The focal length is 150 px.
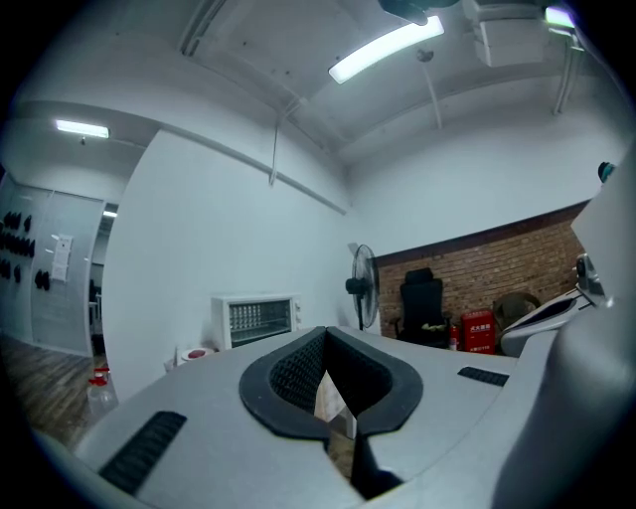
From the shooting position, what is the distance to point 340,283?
1762 mm

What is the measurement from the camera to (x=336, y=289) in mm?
1683

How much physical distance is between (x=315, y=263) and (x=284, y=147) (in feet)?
4.270

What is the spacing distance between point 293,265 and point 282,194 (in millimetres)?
685

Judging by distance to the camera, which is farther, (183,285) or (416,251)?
(416,251)

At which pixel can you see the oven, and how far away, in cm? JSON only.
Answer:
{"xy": [257, 319], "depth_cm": 82.2}

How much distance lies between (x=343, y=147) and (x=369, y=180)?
0.660 m

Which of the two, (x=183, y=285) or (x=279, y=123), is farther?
(x=279, y=123)

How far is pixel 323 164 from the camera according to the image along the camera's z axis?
6.400 ft

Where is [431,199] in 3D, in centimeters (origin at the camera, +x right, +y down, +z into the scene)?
(133.8, -66.1, 153.1)

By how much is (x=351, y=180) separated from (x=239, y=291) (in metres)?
2.339

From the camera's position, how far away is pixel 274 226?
1216 mm

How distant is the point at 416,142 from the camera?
1638 mm

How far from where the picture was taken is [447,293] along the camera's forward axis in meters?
1.466

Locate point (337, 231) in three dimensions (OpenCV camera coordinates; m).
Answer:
(0.208, -0.296, 1.952)

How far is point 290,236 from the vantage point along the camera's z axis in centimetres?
132.6

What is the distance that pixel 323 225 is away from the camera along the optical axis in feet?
5.721

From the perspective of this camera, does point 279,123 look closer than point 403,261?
Yes
